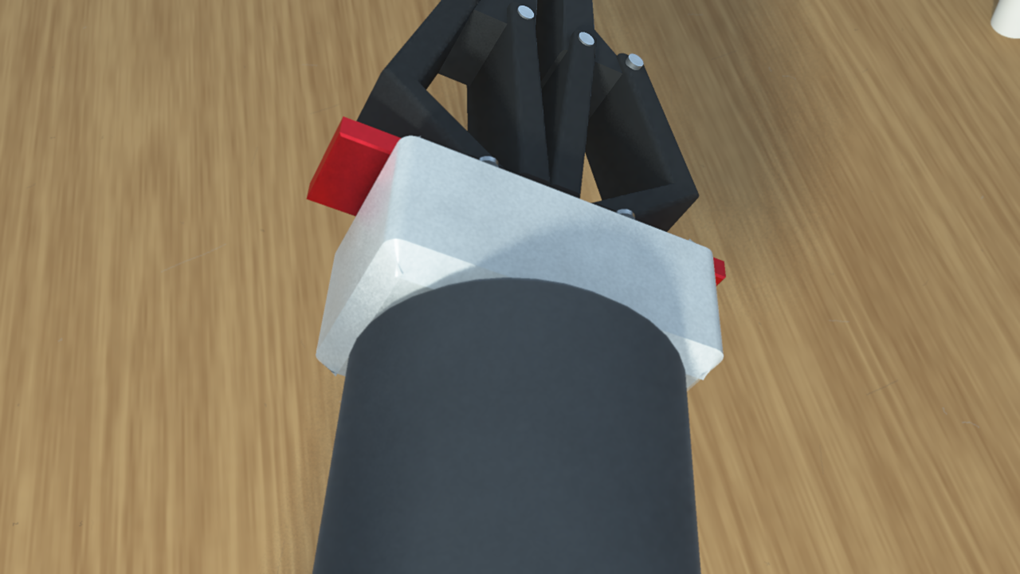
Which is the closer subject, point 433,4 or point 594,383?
point 594,383

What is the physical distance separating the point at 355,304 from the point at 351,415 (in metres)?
0.027

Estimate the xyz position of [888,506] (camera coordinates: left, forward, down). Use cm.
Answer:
(-18.7, 53.0, 10.8)

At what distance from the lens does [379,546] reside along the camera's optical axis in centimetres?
16.8

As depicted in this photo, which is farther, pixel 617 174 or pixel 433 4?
pixel 433 4

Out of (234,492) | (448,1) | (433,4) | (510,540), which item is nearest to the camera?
(510,540)

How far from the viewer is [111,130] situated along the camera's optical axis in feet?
2.283

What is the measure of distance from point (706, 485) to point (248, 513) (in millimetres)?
228

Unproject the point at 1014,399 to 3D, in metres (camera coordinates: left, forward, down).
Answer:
(-0.267, 0.568, 0.059)

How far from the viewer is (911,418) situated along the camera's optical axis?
56.1cm

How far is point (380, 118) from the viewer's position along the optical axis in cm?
24.8

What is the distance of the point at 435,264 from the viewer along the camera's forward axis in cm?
20.3

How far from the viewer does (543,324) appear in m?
0.189

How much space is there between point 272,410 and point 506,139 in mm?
351

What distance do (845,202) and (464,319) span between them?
512 mm

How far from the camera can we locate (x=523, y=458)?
17.2cm

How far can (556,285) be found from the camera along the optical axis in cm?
19.6

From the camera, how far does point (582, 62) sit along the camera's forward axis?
0.274 meters

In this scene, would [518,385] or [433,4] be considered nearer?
[518,385]

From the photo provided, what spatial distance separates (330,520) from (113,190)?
0.534m

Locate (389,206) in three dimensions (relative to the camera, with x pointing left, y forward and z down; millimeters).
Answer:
(23, 207, -16)

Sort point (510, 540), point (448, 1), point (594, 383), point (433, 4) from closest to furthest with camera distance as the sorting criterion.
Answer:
1. point (510, 540)
2. point (594, 383)
3. point (448, 1)
4. point (433, 4)

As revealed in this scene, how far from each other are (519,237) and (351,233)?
0.042 meters
